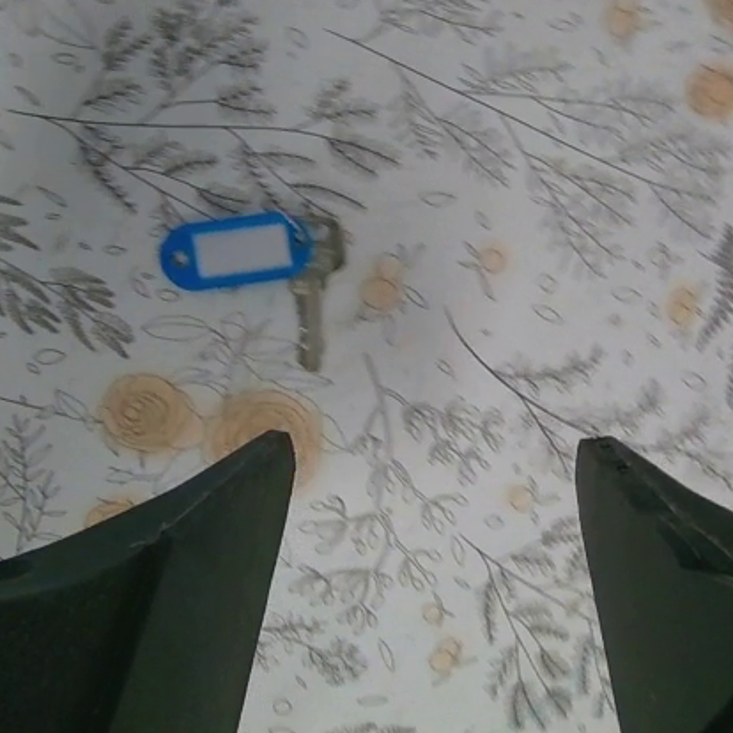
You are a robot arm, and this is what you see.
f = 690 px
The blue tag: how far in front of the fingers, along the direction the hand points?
94 millimeters
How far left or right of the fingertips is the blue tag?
57 millimeters left
